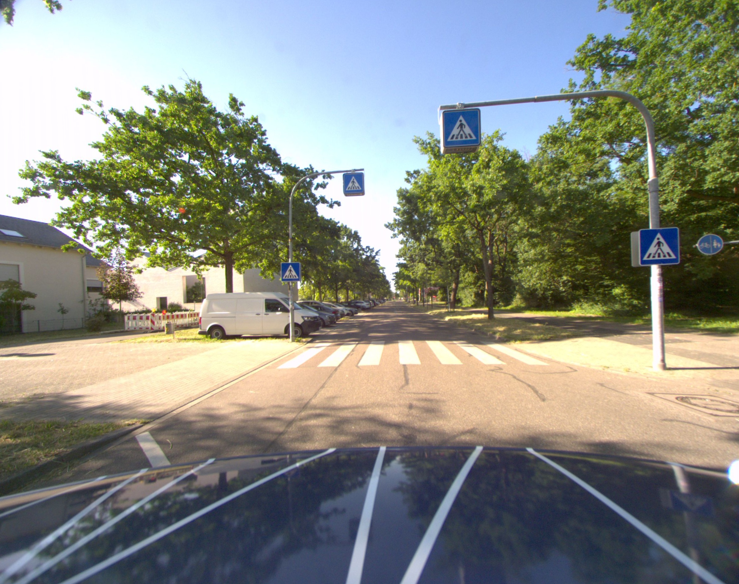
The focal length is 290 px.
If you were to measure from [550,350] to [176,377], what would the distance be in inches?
411

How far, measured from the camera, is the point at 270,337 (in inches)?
491

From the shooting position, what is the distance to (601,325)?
13.0 meters

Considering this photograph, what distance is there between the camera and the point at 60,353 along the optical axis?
36.9ft

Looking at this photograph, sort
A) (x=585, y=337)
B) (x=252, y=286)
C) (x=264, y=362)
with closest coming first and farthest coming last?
1. (x=264, y=362)
2. (x=585, y=337)
3. (x=252, y=286)

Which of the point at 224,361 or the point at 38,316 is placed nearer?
the point at 224,361

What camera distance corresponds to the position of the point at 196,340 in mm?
13217

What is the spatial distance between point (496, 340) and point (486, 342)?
2.05 feet

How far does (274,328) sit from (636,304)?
63.9 ft

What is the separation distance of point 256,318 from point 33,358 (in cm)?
714

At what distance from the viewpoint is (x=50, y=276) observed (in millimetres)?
24709

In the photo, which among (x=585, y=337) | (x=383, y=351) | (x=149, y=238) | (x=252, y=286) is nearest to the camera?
(x=383, y=351)

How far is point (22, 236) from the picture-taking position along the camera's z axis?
24.0 meters

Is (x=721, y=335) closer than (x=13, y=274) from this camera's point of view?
Yes

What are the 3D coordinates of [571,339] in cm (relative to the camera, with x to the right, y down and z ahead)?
(734, 171, 992)

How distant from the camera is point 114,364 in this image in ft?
29.0

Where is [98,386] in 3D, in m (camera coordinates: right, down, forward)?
(-5.94, 2.08, 6.53)

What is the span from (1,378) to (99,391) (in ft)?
13.2

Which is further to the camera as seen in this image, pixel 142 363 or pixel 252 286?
pixel 252 286

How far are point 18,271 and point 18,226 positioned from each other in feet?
16.9

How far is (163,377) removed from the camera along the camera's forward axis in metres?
7.15

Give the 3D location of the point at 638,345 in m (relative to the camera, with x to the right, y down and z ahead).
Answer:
(8.50, 1.67, 8.51)

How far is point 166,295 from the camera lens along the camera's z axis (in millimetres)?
47065
